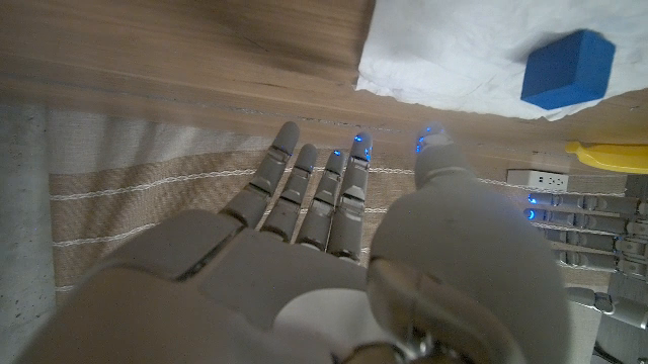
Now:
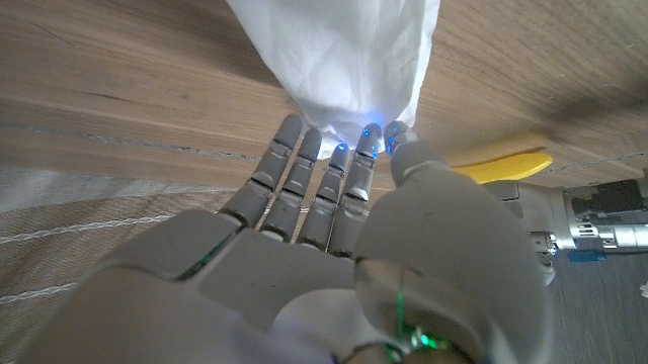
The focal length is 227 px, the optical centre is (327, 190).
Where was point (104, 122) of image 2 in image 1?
[254, 101]
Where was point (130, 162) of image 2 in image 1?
[255, 125]
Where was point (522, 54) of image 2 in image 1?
out of view
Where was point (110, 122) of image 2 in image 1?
[259, 101]
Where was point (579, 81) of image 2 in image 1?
out of view
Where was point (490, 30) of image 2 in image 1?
out of view
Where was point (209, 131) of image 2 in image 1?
[340, 108]
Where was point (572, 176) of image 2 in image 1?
out of view
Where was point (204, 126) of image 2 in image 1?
[338, 105]
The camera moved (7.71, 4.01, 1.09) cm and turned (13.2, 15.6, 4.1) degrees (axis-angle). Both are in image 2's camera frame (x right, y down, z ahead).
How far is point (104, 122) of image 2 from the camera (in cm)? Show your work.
Same point in image 1: (254, 101)
Lens distortion: small, but non-square pixels can throw off triangulation
Depth ≈ 25.5 cm
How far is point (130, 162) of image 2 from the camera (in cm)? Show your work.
Same point in image 1: (255, 125)
Lens distortion: small
Corrected for the turn = (255, 125) rotated by (-13.2, -15.6, -4.1) degrees = (180, 182)
Disparity in x = 180 - 130 = 50 px
Pixels from centre = 180 - 327 = -147 px
Depth = (focal length · move right - pixels from centre · move ahead) / disparity = (227 · 7.71 - (-147) · 1.09) / 50 = (1750.17 - (-160.23)) / 50 = 1910.4 / 50 = 38.2 cm
